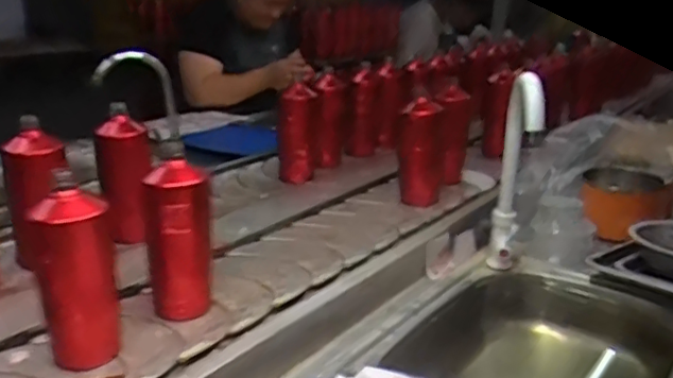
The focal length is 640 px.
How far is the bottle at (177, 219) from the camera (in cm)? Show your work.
Edges: (176, 140), (178, 321)
Actual size: about 21.4 cm
Apparent size = sqrt((178 - 176)^2 + (321 - 140)^2) = 181 px
Depth = focal length * actual size / apparent size = 640 * 21.4 / 181 = 75.7 cm
